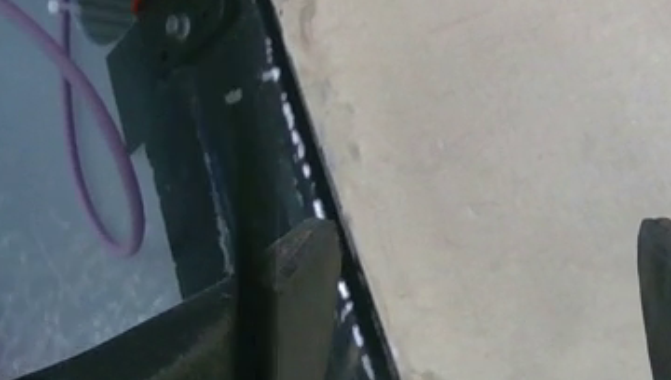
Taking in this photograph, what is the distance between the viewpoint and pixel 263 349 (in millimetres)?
104

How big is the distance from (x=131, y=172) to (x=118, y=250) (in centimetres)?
4.5

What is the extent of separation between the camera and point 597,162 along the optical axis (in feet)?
0.873

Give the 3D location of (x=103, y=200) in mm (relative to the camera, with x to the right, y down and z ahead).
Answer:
(-130, 5, 501)

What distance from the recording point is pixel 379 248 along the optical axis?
34.5 centimetres

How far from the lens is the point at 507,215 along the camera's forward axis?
0.967ft

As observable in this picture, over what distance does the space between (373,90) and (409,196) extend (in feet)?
0.165

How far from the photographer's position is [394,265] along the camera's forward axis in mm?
338

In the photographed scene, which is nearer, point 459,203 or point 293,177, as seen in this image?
point 459,203

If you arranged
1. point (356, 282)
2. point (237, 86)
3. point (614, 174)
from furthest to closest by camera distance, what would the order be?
1. point (237, 86)
2. point (356, 282)
3. point (614, 174)

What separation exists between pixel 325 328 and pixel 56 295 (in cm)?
43.5

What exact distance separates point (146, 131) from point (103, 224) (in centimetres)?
6.8

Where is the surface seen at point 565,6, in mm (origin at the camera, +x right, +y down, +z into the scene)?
(81, -65, 276)

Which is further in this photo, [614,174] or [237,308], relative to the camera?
[614,174]

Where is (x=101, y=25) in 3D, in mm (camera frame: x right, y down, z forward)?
(-134, -98, 507)

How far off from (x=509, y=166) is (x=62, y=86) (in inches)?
13.43

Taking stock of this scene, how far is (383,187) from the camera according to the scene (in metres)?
0.343

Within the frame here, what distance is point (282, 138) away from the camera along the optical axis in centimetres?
38.8

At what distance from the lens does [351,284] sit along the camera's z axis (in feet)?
1.175

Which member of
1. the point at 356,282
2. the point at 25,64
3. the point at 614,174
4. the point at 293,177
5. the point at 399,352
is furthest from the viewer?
the point at 25,64

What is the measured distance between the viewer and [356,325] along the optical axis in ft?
1.149

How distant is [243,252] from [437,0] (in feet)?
0.523
